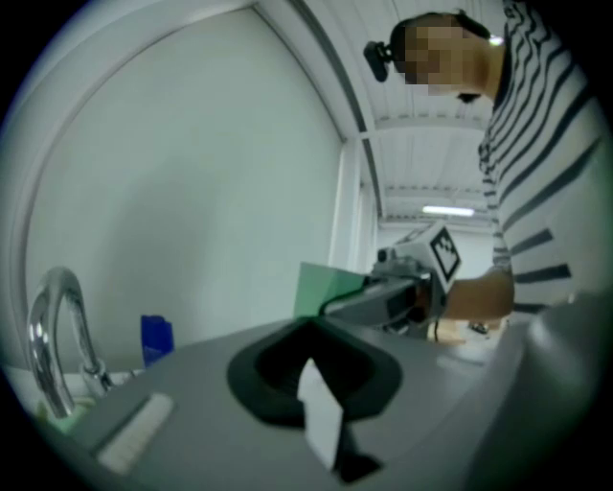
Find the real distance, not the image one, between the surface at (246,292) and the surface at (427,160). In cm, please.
Close to 288.9 centimetres.
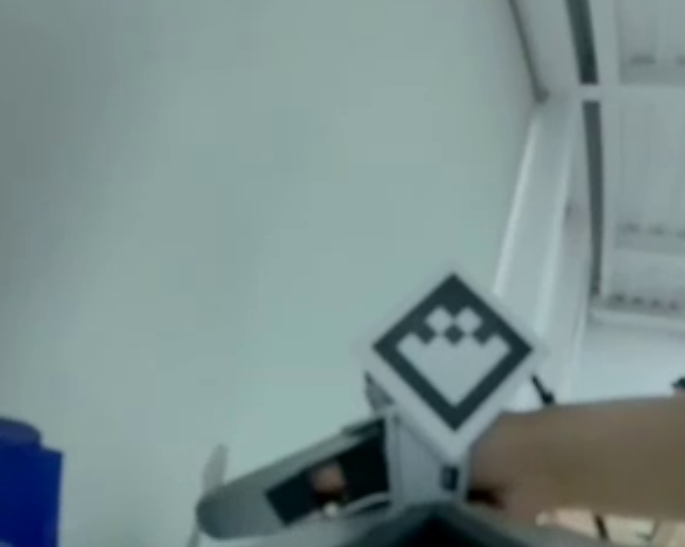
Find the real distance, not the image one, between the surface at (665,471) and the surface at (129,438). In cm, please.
Close to 45.2 centimetres.
